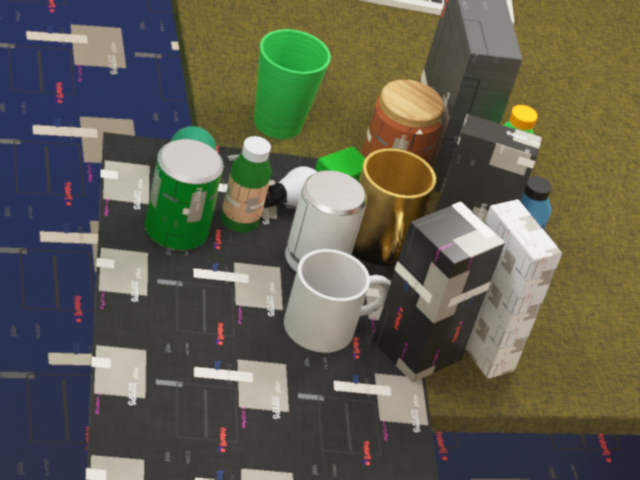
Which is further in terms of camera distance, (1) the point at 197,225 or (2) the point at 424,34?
(2) the point at 424,34

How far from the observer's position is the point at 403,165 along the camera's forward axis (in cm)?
208.6

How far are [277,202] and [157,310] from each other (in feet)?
0.740

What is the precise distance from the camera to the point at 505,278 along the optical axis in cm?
191.3

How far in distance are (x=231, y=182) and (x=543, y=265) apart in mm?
386

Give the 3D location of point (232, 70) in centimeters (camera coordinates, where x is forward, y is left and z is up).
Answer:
(230.3, 11.3, 21.9)

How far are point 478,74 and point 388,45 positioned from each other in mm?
351

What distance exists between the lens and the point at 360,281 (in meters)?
1.960

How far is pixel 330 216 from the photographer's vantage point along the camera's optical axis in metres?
1.971

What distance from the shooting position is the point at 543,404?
1.970 meters

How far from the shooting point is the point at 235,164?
6.662ft

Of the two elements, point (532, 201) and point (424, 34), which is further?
point (424, 34)

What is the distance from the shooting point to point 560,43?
2508 millimetres

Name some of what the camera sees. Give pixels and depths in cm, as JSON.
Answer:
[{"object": "can", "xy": [326, 216], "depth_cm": 197.2}, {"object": "box", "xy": [512, 289], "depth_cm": 190.6}]

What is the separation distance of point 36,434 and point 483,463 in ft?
2.533

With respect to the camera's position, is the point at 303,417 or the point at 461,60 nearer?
the point at 303,417

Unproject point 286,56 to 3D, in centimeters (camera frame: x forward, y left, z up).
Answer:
(221.6, 4.2, 22.8)

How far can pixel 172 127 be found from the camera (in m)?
3.600
